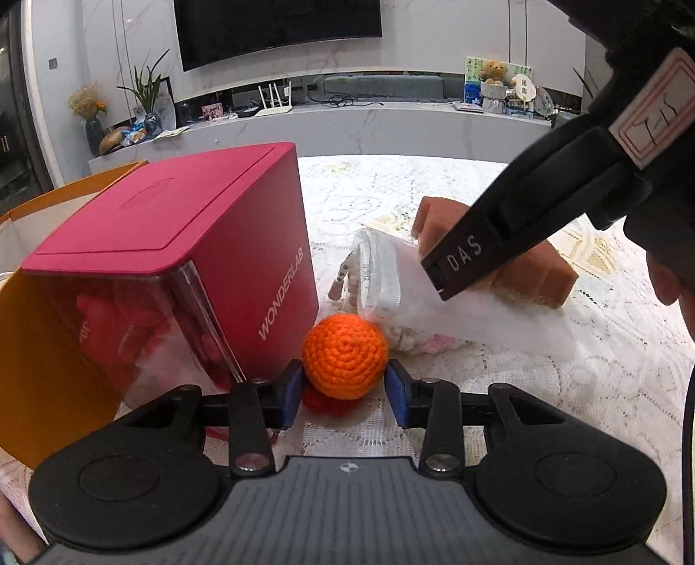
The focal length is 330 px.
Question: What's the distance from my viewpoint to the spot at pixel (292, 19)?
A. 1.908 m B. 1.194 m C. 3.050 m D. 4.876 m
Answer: B

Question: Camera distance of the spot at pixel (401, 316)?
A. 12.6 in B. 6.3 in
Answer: B

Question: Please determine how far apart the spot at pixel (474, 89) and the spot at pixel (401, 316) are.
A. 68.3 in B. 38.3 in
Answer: A

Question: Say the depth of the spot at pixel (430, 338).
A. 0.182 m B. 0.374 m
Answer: A

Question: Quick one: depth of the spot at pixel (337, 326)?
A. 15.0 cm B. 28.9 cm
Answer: A

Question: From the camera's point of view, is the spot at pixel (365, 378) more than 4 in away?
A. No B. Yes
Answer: B

